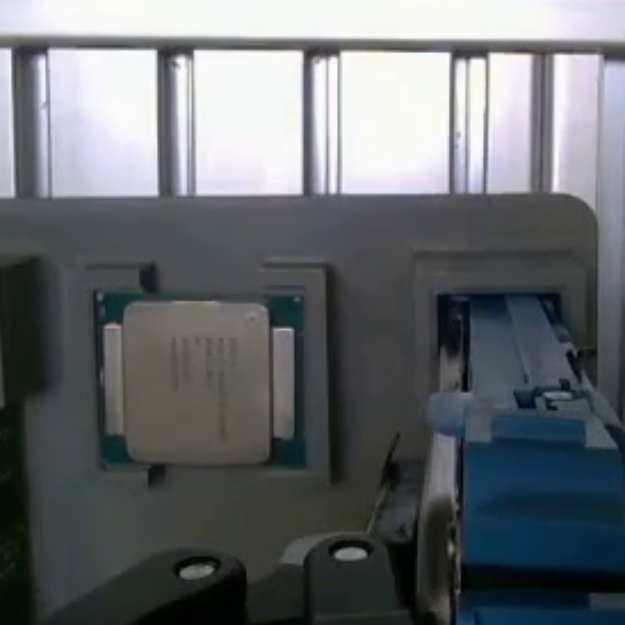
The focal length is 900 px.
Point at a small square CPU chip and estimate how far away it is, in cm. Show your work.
Location: (195, 356)
Edges: (197, 302), (197, 464)
Span in the image = 464 − 302 = 162 px
Real span ≈ 4.2 cm
Depth = focal length × real span ÷ span in the image = 900 × 4.2 ÷ 162 = 23.3 cm
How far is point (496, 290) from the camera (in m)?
0.219
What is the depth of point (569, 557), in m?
0.099
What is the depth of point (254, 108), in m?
0.242
